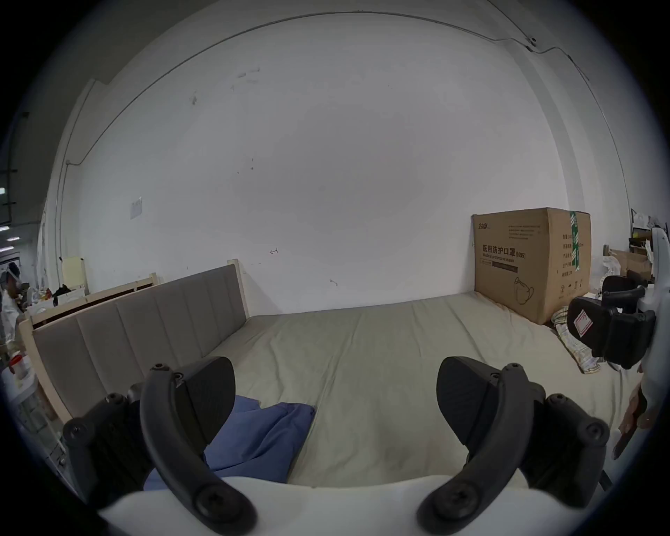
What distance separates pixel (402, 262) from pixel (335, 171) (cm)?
Approximately 65.3 cm
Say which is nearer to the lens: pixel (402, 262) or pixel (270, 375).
Pixel (270, 375)
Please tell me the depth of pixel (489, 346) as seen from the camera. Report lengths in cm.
Approximately 53.0 cm
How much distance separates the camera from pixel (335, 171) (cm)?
Approximately 104.3 cm
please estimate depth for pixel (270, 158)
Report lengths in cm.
Approximately 104.6 cm
